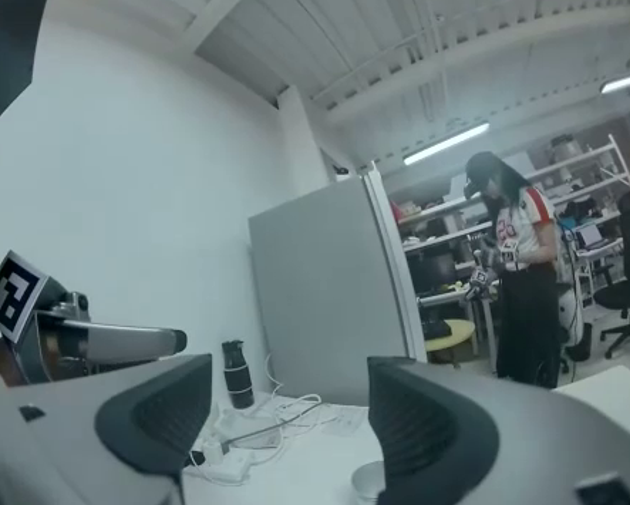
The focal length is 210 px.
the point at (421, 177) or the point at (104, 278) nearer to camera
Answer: The point at (104, 278).
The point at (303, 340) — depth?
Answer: About 0.75 m.
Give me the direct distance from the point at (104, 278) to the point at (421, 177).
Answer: About 3.95 m.
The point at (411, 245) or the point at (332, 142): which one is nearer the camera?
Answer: The point at (332, 142).
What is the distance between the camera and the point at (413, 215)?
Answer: About 2.95 m.
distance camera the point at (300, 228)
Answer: About 0.79 m.
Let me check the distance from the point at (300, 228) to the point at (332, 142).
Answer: About 1.48 m.
